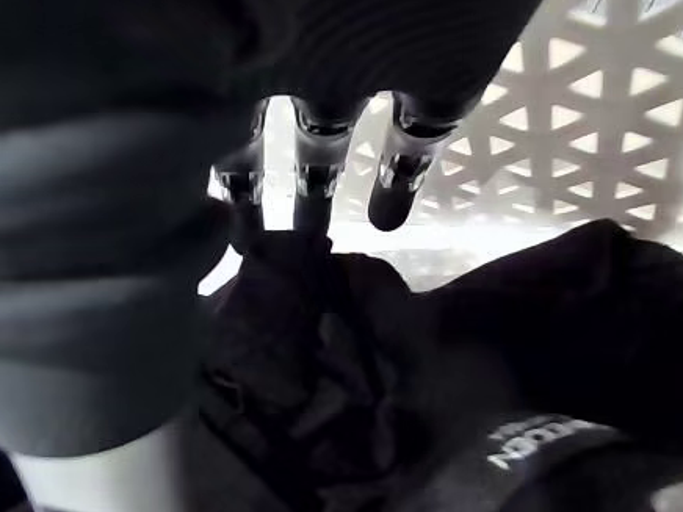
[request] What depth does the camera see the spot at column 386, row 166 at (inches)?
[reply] 5.8 in
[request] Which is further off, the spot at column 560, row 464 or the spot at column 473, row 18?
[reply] the spot at column 560, row 464
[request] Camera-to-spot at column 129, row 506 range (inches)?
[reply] 2.4 in
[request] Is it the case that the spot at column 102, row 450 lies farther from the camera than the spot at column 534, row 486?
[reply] no
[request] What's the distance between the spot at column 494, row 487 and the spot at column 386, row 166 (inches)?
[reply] 3.6 in
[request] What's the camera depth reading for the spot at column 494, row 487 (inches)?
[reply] 4.5 in
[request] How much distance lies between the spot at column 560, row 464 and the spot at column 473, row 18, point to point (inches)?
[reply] 3.8 in
